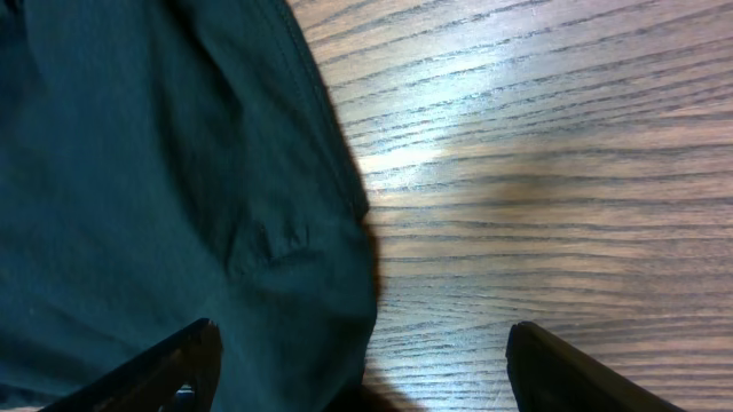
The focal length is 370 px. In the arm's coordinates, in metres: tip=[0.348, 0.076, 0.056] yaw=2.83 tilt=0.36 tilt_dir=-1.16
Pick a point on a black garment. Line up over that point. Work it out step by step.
Black garment: at (184, 200)
Where the gripper would land: (401, 263)
Gap right in the image ~ -0.102 m
Gap up in the image ~ 0.023 m
Image right, in the arm's axes = (cos(yaw), sin(yaw)) = (cos(2.83), sin(2.83)) = (-0.952, 0.307)
Image up, in the arm's axes = (-sin(yaw), cos(yaw)) = (-0.307, -0.952)
Move = gap right * image right + gap up * image up = -0.102 * (-0.952, 0.307) + 0.023 * (-0.307, -0.952) = (0.090, -0.053) m
Target = tip + move = (0.348, 0.076) + (0.090, -0.053) = (0.438, 0.023) m
Length of the move = sqrt(0.090**2 + (-0.053)**2) = 0.104 m
Lined up already (within 0.02 m)? 0.104 >= 0.02, so no
